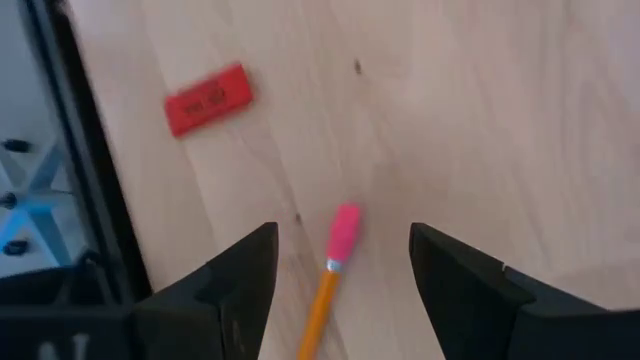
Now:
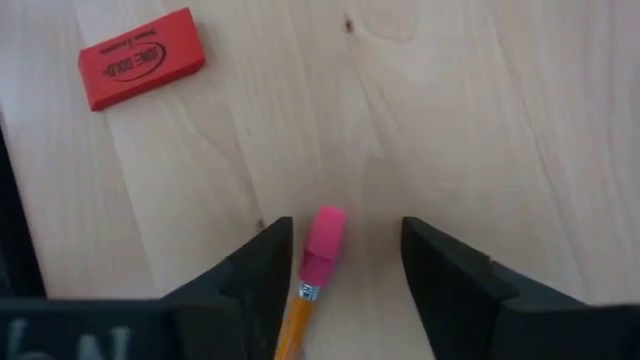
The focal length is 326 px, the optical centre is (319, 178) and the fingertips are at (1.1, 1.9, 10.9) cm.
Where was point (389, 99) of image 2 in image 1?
[391, 121]
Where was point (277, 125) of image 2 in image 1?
[307, 144]
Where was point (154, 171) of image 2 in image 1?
[220, 179]
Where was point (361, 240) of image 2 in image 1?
[372, 227]
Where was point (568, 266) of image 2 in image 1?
[531, 248]
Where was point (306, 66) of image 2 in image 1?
[327, 99]
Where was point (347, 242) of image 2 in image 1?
[363, 229]
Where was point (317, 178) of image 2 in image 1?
[339, 182]
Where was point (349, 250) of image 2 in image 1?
[365, 235]
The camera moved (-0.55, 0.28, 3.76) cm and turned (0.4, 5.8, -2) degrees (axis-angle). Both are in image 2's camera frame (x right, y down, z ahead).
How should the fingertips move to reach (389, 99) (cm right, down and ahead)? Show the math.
Match in image 1: (391, 121)
Lens distortion: small
Corrected for the turn = (391, 121) rotated by (-0.4, -5.8, 2) degrees = (359, 126)
Parallax in x = 359 - 389 = -30 px
Pixels from centre = 359 - 319 = 40 px
Depth = (focal length * move right - pixels from centre * move ahead) / parallax = (326 * (-0.55) - 40 * 3.76) / (-30) = (-179.3 - 150.4) / (-30) = -329.7 / (-30) = 11.0 cm
Right of the camera = (x - centre x) * depth / focal length = (389 - 319) * 11.0 / 326 = 2.4 cm
Down from the camera = (y - centre y) * depth / focal length = (99 - 178) * 11.0 / 326 = -2.7 cm
From the fingertips = (right, down, depth) - fingertips = (2.4, -2.7, 11.0) - (1.1, 1.9, 10.9) = (1.3, -4.6, 0.1) cm
Would closing now pinch that exact spot? no
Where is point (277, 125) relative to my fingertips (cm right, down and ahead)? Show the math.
Match in image 1: (307, 144)
Lens distortion: small
Corrected for the turn = (307, 144) rotated by (-0.4, -5.8, 2) degrees = (275, 145)
Parallax in y = 145 - 125 = 20 px
Pixels from centre = 145 - 178 = -33 px
Depth = (focal length * move down - pixels from centre * move ahead) / parallax = (326 * 0.28 - (-33) * 3.76) / 20 = (91.28 - (-124.08)) / 20 = 215.36 / 20 = 10.8 cm
Right of the camera = (x - centre x) * depth / focal length = (277 - 319) * 10.8 / 326 = -1.4 cm
Down from the camera = (y - centre y) * depth / focal length = (125 - 178) * 10.8 / 326 = -1.8 cm
From the fingertips = (right, down, depth) - fingertips = (-1.4, -1.8, 10.8) - (1.1, 1.9, 10.9) = (-2.5, -3.7, -0.1) cm
Would closing now pinch that exact spot? no
